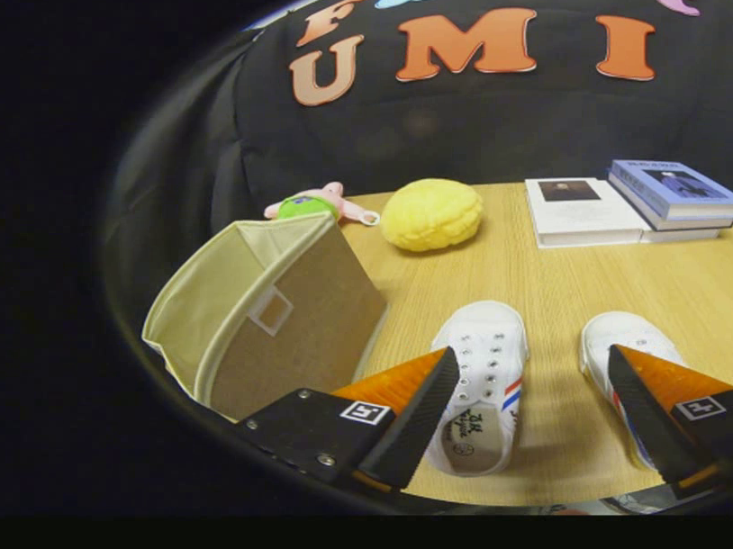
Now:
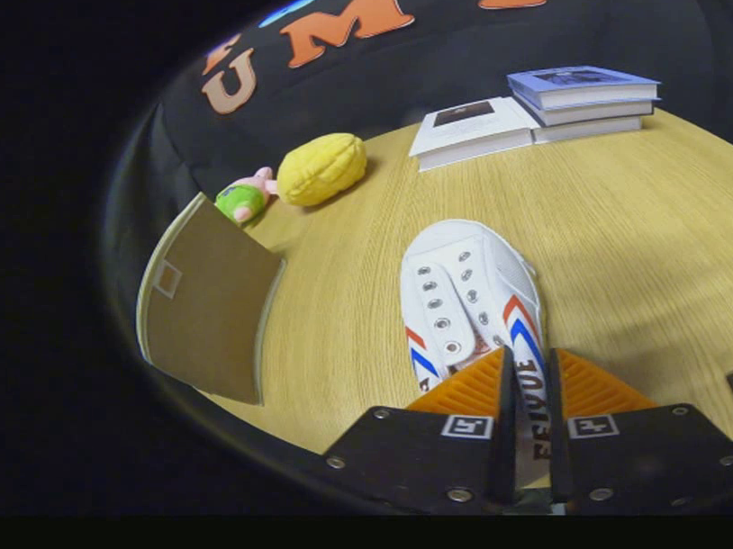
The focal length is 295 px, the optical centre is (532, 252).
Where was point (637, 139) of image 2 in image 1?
[714, 248]
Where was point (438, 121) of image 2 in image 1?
[546, 195]
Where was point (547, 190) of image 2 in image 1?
[664, 291]
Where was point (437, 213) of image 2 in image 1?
[575, 297]
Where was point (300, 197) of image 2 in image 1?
[413, 242]
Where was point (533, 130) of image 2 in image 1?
[644, 232]
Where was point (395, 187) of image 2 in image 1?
[517, 258]
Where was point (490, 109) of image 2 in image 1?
[593, 193]
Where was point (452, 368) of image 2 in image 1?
hidden
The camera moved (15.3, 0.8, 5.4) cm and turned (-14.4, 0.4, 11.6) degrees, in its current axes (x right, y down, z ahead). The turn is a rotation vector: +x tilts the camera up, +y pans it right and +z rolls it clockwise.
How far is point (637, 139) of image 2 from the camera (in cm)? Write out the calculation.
Match in image 1: (714, 248)
Lens distortion: too large to triangulate
Depth by eye ≈ 35.7 cm
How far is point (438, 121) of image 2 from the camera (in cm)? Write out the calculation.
Match in image 1: (546, 195)
Lens distortion: too large to triangulate
Depth by eye ≈ 45.0 cm
